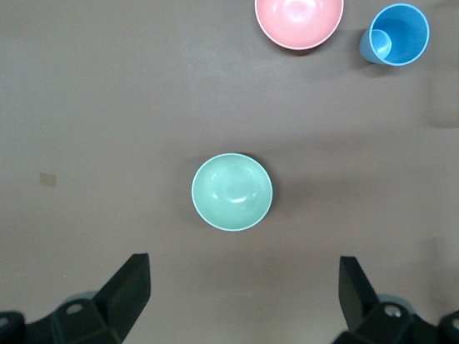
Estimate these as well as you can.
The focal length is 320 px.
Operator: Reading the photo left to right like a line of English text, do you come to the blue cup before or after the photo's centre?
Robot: After.
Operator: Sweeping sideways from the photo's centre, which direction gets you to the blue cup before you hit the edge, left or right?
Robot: Right.
